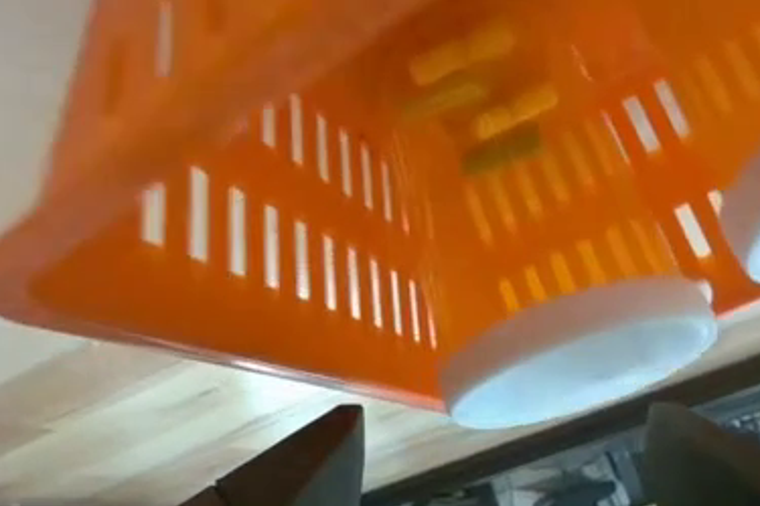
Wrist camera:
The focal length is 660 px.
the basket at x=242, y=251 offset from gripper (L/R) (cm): left 4
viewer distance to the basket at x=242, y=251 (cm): 10
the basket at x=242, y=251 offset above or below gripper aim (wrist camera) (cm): up 3
